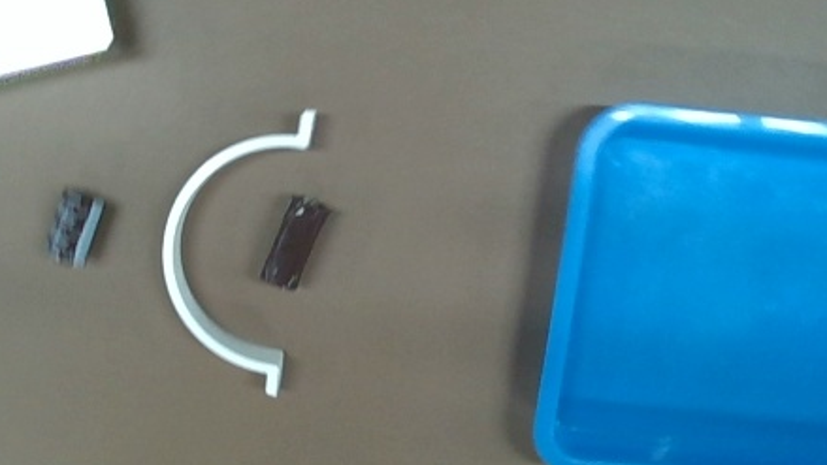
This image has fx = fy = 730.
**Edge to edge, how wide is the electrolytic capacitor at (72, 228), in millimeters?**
Edge to edge, the electrolytic capacitor at (72, 228) spans 30 millimeters.

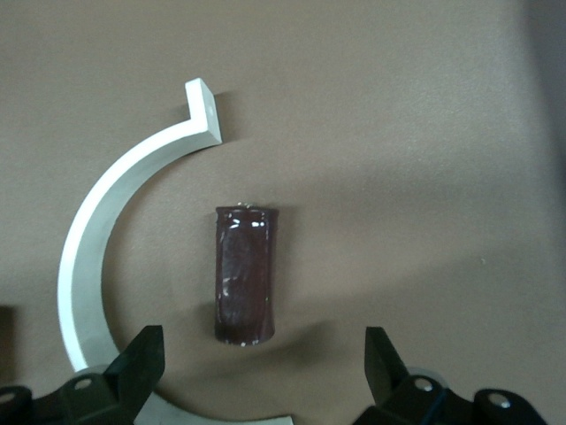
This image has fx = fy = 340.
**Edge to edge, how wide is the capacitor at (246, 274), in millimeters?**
Edge to edge, the capacitor at (246, 274) spans 26 millimeters.

